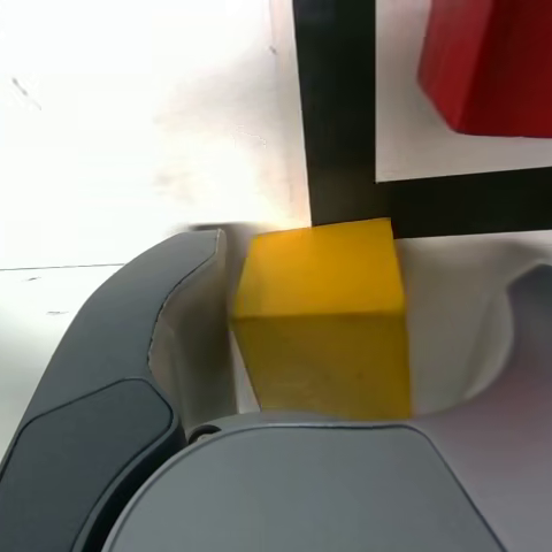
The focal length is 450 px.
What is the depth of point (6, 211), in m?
0.151
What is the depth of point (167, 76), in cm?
11.6
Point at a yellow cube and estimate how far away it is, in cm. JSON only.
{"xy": [322, 322], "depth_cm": 10.6}
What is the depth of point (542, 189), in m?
0.114
